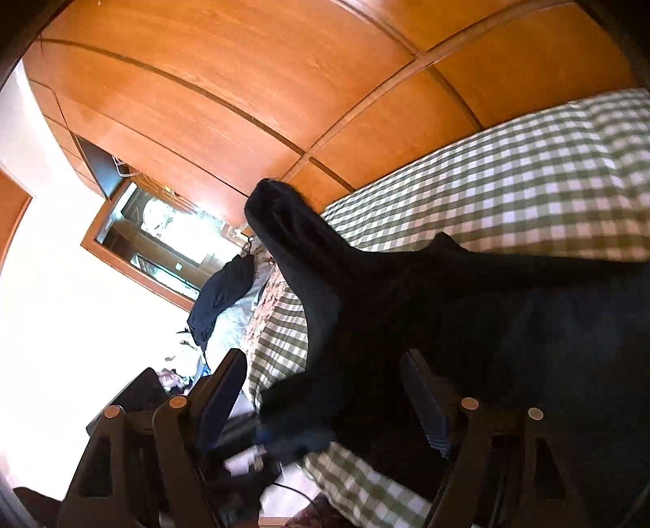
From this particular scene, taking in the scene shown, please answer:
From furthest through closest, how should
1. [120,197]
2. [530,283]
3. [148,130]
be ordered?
[120,197] > [148,130] > [530,283]

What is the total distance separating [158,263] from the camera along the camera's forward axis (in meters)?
3.29

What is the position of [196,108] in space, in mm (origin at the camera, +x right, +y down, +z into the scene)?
(-340, -463, 496)

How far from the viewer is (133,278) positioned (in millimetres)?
1743

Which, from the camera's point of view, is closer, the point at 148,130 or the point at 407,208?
the point at 407,208

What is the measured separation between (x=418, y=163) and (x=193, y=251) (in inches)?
149.65

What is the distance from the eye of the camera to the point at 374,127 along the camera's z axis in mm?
416

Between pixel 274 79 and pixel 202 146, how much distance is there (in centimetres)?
40.5

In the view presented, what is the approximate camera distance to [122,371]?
1642 mm

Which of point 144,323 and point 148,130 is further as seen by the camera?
point 144,323

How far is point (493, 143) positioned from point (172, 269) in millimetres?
4079

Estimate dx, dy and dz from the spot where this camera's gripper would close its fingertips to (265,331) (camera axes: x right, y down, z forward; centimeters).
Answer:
(-14.4, 9.8, 48.8)

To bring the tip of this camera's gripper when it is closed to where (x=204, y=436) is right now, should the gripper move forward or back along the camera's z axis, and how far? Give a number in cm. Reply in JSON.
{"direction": "back", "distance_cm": 6.5}

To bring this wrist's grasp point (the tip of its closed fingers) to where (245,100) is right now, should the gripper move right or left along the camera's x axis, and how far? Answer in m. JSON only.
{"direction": "left", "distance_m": 0.177}

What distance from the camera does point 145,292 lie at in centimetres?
182.2

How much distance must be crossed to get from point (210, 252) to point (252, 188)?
315.3 cm

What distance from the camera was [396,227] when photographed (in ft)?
1.23

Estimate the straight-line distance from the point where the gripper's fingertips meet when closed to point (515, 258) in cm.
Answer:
17.7

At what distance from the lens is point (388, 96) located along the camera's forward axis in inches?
13.19

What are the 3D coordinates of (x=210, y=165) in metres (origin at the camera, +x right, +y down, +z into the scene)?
(-0.384, -0.393, 0.737)

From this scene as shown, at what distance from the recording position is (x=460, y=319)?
7.09 inches

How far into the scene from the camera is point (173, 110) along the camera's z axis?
1.678 ft

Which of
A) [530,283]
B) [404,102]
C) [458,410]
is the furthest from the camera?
[404,102]

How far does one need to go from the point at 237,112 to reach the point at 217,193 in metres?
0.48

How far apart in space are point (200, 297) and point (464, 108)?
103.6 centimetres

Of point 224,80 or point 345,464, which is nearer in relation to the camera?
point 345,464

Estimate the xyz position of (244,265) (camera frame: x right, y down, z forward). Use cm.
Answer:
(-29.2, -5.1, 91.2)
